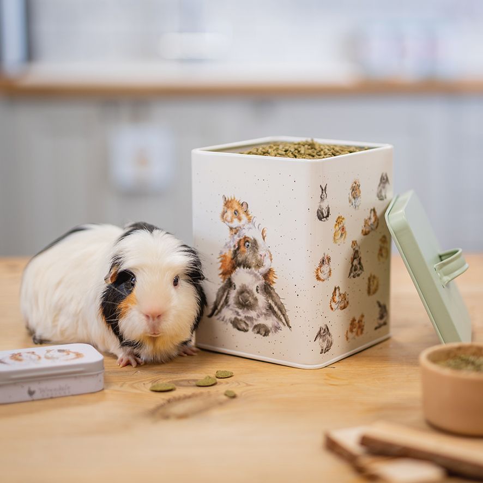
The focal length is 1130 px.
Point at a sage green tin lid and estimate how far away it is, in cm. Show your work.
Location: (430, 267)
Endpoints: (398, 196), (463, 341)
Apparent size = √((463 − 398)² + (341 − 196)²) = 159 px
Physical size ≈ 14.0 cm
Distance = focal length × physical size ÷ apparent size = 1130 × 14.0 ÷ 159 = 99.5 cm
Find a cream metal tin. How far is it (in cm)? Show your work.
Location: (296, 252)
Endpoints: (283, 136), (306, 367)
Apparent size = √((306 − 283)² + (367 − 136)²) = 232 px
Physical size ≈ 20.9 cm
Distance = focal length × physical size ÷ apparent size = 1130 × 20.9 ÷ 232 = 101.8 cm
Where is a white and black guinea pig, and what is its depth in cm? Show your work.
Location: (116, 291)
Endpoints: (22, 283), (205, 300)
Apparent size = √((205 − 22)² + (300 − 283)²) = 184 px
Physical size ≈ 16.5 cm
Distance = focal length × physical size ÷ apparent size = 1130 × 16.5 ÷ 184 = 101.3 cm
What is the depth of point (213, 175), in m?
1.037
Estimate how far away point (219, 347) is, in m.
1.057
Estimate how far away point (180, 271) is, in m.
1.004
